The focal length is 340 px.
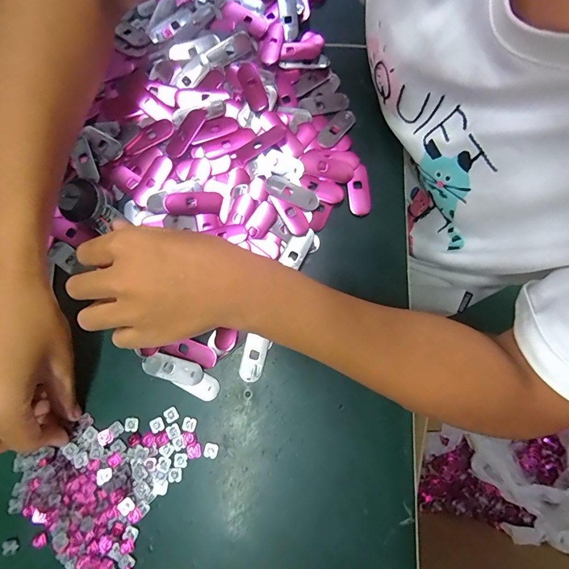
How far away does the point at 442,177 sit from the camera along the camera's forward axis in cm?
27.8

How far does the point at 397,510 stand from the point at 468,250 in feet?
0.723

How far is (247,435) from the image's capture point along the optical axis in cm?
27.3

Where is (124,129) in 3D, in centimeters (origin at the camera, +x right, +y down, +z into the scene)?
(-14.4, -13.9, 30.9)

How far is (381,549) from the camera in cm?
25.6

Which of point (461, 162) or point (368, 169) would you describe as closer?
point (461, 162)

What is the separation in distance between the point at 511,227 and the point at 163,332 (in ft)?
0.841

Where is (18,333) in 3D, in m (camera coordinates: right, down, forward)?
(-0.162, 0.030, 0.209)

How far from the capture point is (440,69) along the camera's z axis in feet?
0.749

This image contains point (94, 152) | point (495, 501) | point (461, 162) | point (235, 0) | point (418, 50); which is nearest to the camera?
point (418, 50)

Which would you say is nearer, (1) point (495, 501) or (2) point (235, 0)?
(2) point (235, 0)

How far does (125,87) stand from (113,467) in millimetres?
331

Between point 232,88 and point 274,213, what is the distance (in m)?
0.128

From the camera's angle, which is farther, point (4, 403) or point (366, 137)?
point (366, 137)

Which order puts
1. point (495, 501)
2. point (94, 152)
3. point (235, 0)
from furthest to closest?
point (495, 501)
point (235, 0)
point (94, 152)

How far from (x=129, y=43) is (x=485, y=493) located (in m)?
1.173

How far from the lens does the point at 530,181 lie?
22.4cm

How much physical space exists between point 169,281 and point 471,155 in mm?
228

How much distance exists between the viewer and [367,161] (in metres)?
0.319

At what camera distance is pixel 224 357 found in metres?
0.280

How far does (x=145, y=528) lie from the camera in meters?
0.258

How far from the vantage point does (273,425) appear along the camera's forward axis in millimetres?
275

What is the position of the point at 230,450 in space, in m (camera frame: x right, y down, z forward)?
(-0.042, 0.130, 0.269)
